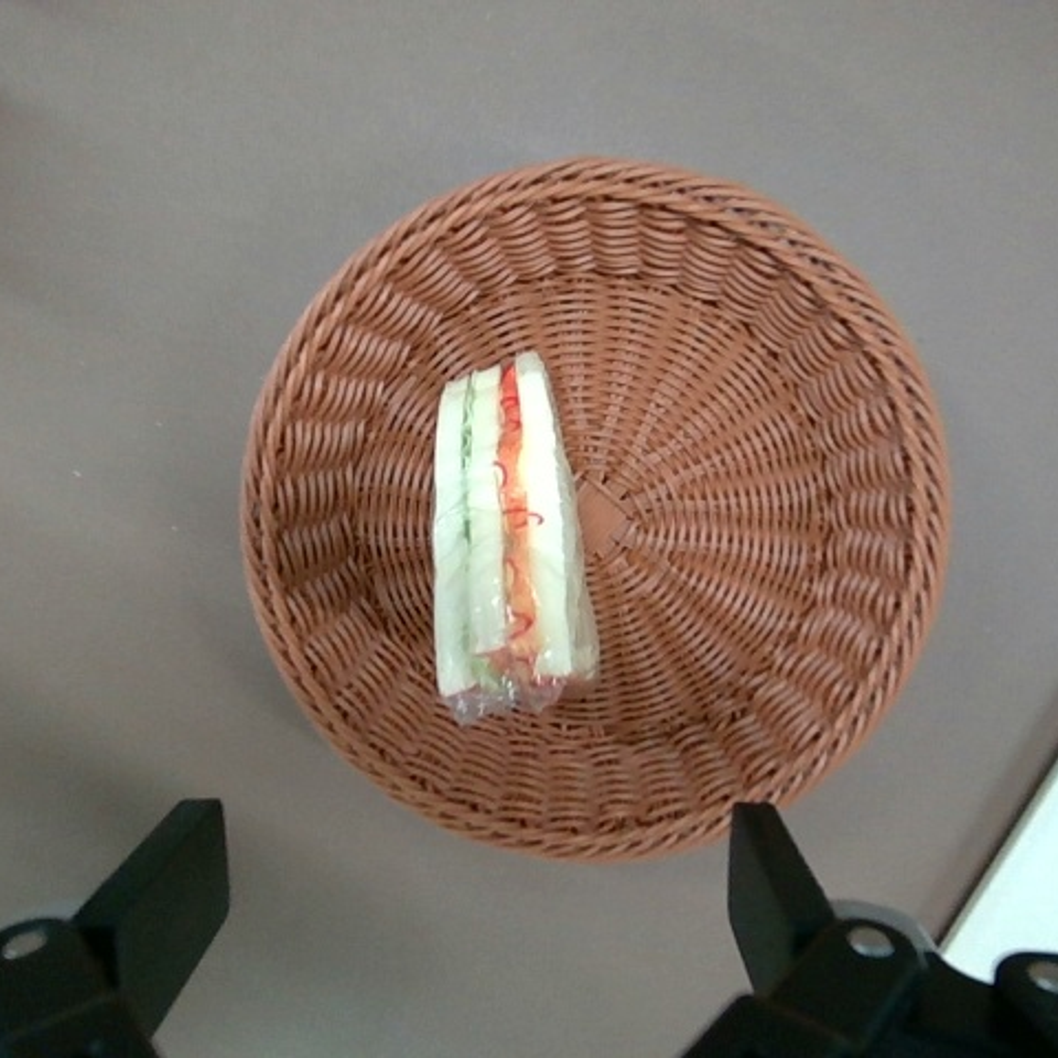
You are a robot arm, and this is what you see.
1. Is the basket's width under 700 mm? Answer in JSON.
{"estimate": true}
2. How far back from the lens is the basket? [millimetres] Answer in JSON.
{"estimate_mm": 384}
